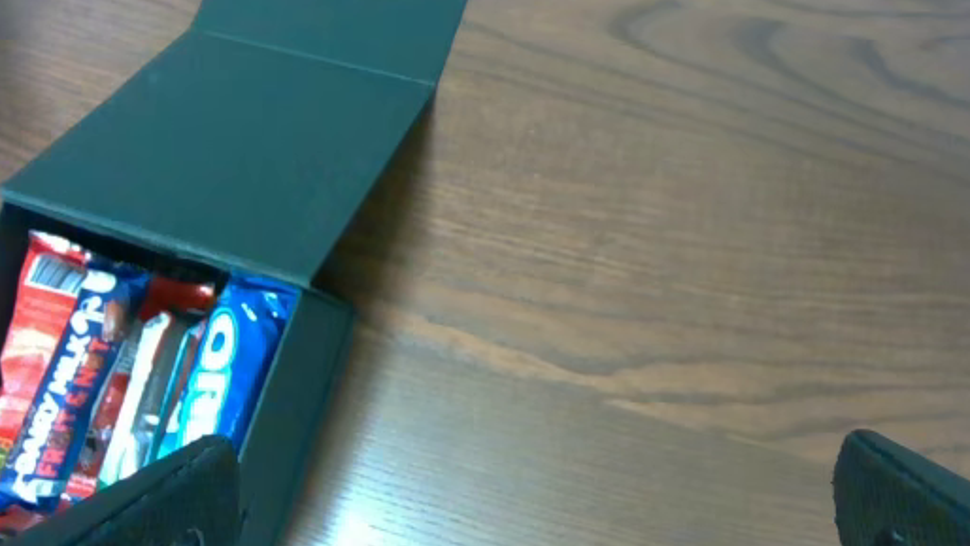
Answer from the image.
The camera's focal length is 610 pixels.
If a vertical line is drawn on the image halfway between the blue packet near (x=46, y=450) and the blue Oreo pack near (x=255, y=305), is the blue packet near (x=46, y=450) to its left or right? left
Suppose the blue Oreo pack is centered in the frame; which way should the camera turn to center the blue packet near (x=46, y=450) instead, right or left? left
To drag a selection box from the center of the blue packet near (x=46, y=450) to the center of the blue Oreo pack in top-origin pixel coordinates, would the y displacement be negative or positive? negative
